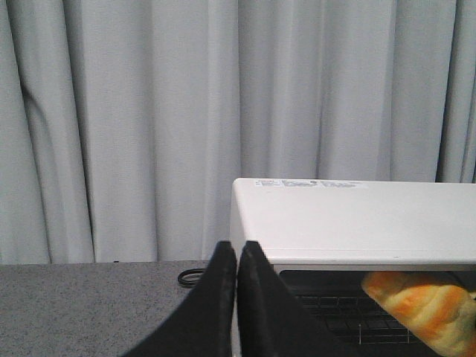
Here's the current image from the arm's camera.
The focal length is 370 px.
**Question:** What planar nudge makes the fingers point straight at the bread?
**Answer:** right: 17.0 cm; down: 15.6 cm

**Question:** remaining gripper advance to the bread?
**Answer:** 15.4 cm

